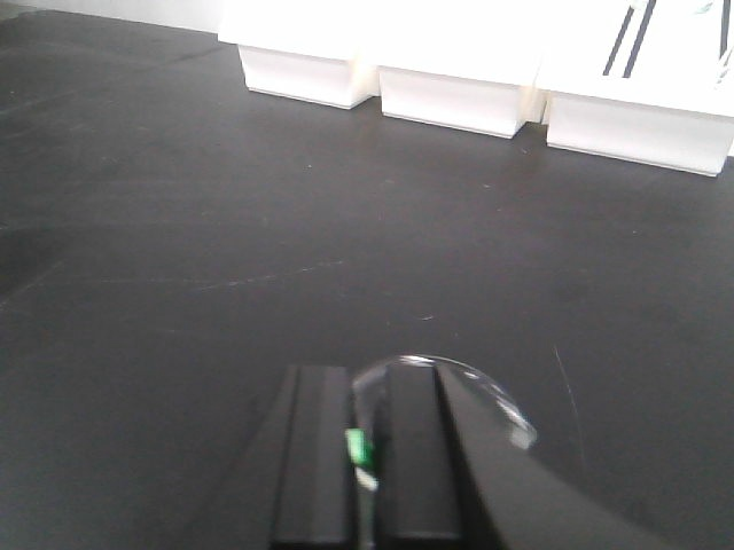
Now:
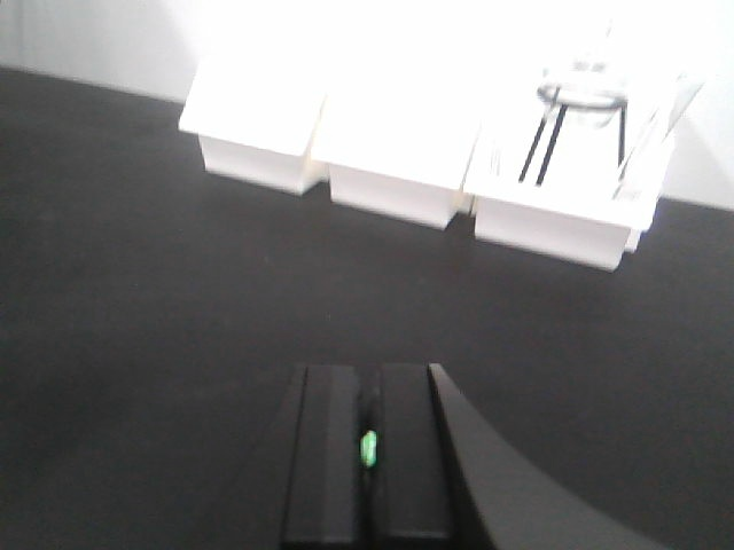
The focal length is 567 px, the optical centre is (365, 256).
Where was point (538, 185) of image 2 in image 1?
[626, 76]
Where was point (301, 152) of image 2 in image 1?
[348, 57]
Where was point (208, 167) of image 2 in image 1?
[249, 85]
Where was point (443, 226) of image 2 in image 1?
[510, 134]
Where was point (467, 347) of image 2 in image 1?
[538, 248]
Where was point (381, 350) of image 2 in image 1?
[435, 248]
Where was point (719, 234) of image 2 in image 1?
out of view
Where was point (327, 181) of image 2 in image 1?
[378, 94]
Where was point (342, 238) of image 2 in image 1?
[393, 147]
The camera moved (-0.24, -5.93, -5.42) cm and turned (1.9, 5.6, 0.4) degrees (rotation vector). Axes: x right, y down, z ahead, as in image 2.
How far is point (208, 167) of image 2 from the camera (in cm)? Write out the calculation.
In image 1: (249, 85)
Lens distortion: small
With the camera's turn undone = (249, 85) rotated by (-1.9, -5.6, -0.4) degrees = (190, 102)
Parallax in y = 102 - 167 = -65 px
Pixels from centre = 102 - 256 = -154 px
Depth = (focal length * move down - pixels from centre * move ahead) / parallax = (567 * (-5.93) - (-154) * (-5.42)) / (-65) = (-3362.31 - 834.68) / (-65) = -4196.99 / (-65) = 64.6 cm
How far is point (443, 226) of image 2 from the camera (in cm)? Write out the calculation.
In image 1: (510, 134)
Lens distortion: small
With the camera's turn undone = (510, 134) rotated by (-1.9, -5.6, -0.4) degrees = (451, 155)
Parallax in y = 155 - 226 = -71 px
Pixels from centre = 155 - 256 = -101 px
Depth = (focal length * move down - pixels from centre * move ahead) / parallax = (567 * (-5.93) - (-101) * (-5.42)) / (-71) = (-3362.31 - 547.42) / (-71) = -3909.73 / (-71) = 55.1 cm
